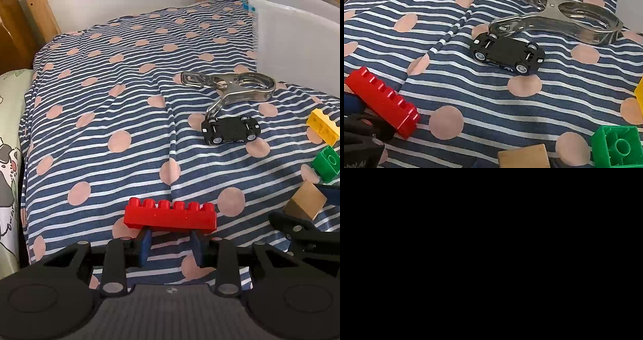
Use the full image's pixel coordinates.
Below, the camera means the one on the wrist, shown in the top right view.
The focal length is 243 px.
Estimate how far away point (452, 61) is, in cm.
20.1
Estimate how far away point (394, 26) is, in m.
0.226
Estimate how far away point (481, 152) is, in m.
0.164
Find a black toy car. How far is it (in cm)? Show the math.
Location: (507, 53)
Edges: (470, 45), (542, 62)
Size in pixels = √((542 − 470)² + (62 − 45)²) = 74 px
Real size ≈ 6.4 cm
Depth = focal length × real size / size in pixels = 243 × 6.4 / 74 = 21.0 cm
